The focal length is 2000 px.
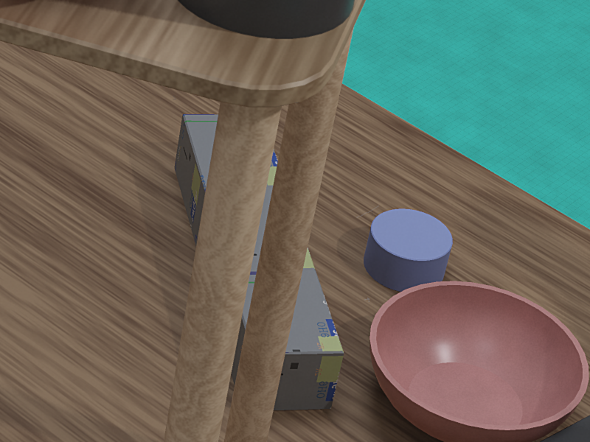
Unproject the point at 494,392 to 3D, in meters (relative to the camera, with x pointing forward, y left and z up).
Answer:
(0.979, -0.098, -0.084)

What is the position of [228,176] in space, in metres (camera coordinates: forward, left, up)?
(0.618, 0.021, 0.014)

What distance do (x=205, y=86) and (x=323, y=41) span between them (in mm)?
45

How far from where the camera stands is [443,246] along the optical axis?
1.036 meters

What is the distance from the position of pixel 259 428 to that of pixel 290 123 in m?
0.160

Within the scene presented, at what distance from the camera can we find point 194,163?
104.1 cm

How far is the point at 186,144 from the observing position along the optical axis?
1.058 metres

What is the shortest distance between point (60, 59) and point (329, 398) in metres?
0.313

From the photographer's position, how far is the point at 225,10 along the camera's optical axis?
60.7 cm

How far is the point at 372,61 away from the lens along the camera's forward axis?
107.51 inches

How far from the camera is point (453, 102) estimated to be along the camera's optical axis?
268.1cm

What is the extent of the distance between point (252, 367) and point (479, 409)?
0.160 m

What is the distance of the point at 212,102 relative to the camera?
1.148m

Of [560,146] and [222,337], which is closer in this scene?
[222,337]

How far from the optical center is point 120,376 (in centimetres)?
95.0

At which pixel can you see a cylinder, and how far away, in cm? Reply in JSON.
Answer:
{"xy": [407, 249], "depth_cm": 102.9}

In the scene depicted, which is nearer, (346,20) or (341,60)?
(346,20)

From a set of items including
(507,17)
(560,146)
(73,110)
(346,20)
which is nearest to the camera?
(346,20)
